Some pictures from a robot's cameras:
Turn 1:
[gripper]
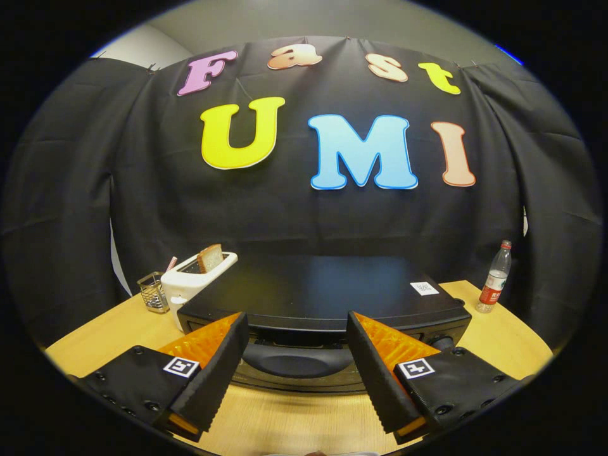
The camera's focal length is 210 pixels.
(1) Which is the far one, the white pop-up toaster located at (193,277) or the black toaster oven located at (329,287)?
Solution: white pop-up toaster
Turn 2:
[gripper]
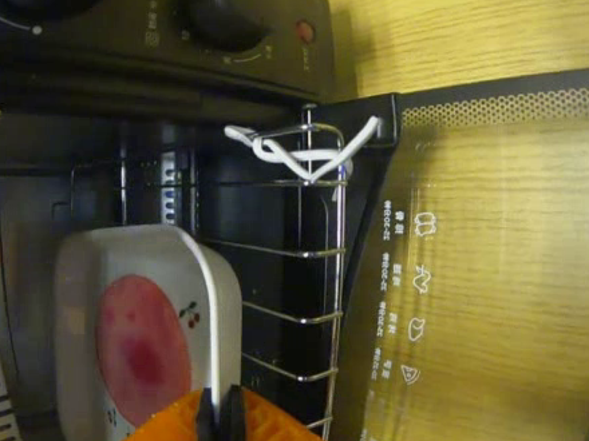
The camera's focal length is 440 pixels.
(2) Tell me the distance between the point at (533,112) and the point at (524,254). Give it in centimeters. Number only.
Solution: 6.4
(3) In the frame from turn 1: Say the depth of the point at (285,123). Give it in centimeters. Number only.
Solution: 64.2
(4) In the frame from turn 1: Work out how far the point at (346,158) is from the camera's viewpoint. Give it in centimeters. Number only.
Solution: 63.5
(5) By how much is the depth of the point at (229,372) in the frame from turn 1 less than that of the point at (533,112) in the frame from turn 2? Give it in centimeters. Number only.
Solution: 3.0
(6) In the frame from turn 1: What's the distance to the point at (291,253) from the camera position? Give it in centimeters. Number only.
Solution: 68.3
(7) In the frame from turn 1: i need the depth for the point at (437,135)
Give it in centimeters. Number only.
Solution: 59.8
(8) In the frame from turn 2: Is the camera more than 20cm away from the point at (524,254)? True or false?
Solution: false
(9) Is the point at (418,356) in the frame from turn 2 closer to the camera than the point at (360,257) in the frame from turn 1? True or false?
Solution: true
